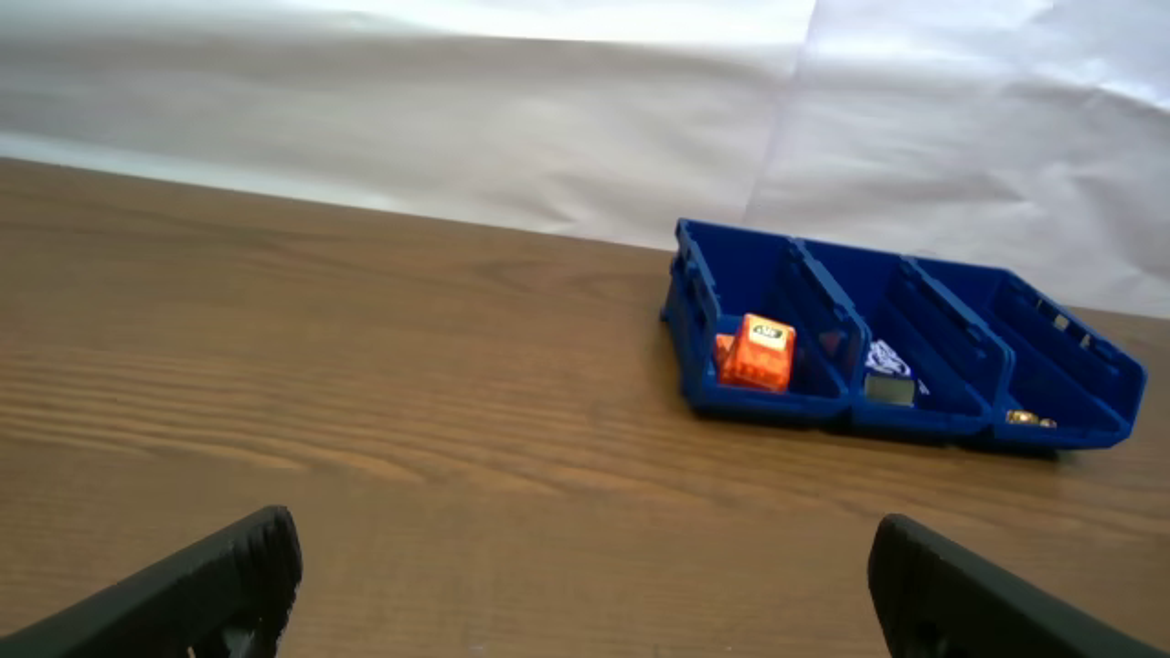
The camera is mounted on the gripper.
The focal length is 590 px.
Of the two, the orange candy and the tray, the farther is the tray.
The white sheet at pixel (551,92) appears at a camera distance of 0.535 m.
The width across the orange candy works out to 0.040 m.
